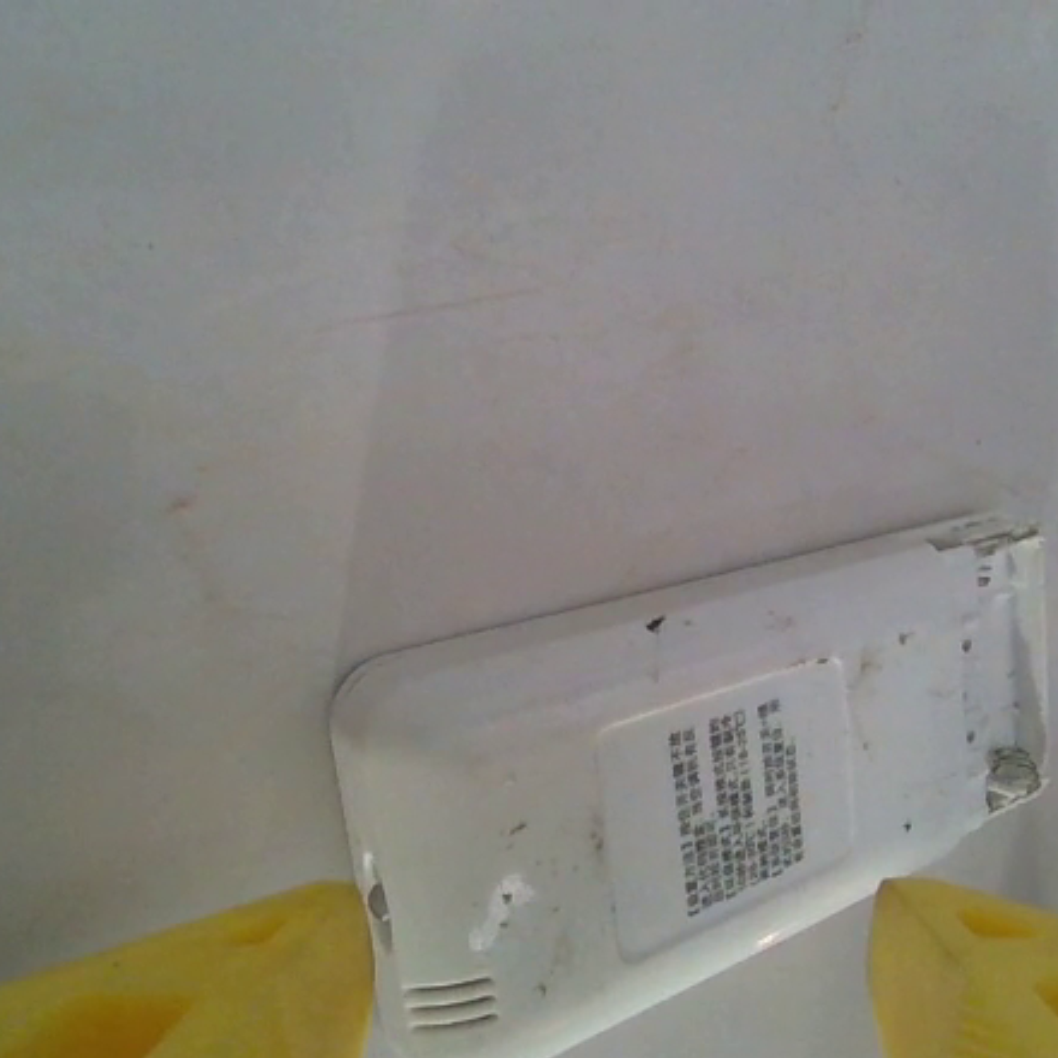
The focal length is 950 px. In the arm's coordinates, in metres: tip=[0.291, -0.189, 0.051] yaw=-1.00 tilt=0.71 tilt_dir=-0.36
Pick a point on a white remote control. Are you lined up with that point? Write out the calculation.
White remote control: at (700, 806)
Where the gripper would land if it went straight down: (539, 878)
Error right in the picture ≈ 0.023 m
Error up in the picture ≈ 0.005 m
Picture right, in the arm's axes = (cos(yaw), sin(yaw)) = (cos(-1.00), sin(-1.00)) = (0.540, -0.841)
Picture up, in the arm's axes = (-sin(yaw), cos(yaw)) = (0.841, 0.540)
Move = error right · picture right + error up · picture up = 0.023 · (0.540, -0.841) + 0.005 · (0.841, 0.540) = (0.017, -0.017) m
Target = tip + move = (0.291, -0.189) + (0.017, -0.017) = (0.308, -0.206) m
Distance to move = √(0.017² + (-0.017)²) = 0.024 m
Lined up (within 0.02 m)? 0.024 ≥ 0.02, so no
